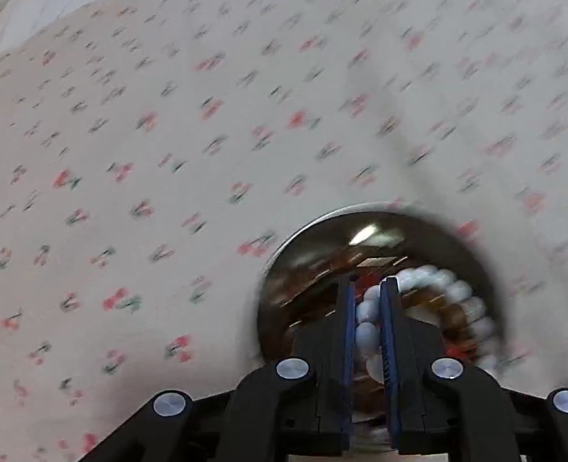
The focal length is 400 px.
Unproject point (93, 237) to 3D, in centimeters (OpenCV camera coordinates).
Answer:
(-11.0, 0.6, 21.1)

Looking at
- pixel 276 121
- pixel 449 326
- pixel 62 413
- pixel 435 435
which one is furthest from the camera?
pixel 276 121

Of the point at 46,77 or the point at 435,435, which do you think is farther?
the point at 46,77

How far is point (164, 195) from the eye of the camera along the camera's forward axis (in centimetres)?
22.7

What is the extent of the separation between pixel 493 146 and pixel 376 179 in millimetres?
75

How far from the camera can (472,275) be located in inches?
5.72

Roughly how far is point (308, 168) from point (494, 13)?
0.22 metres

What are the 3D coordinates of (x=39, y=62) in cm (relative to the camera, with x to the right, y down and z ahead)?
(-25.2, -15.3, 31.6)

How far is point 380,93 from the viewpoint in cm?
24.3

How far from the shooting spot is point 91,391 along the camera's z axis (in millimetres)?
168

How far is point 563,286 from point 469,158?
9.1 cm

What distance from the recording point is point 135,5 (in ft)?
1.09

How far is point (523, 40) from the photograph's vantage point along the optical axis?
25.0cm

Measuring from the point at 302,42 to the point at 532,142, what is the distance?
18.0 cm

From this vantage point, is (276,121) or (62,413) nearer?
(62,413)

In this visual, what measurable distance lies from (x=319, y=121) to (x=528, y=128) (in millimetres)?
135

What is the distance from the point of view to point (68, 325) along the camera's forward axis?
186 mm

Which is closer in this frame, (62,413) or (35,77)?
(62,413)

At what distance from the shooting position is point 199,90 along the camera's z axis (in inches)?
10.44

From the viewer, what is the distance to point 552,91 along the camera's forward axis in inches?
8.73

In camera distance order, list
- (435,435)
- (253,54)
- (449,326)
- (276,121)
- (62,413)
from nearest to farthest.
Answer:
(435,435) < (449,326) < (62,413) < (276,121) < (253,54)

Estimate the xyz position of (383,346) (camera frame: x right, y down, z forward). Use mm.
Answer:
(23, 28, 91)

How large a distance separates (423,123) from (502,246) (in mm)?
91
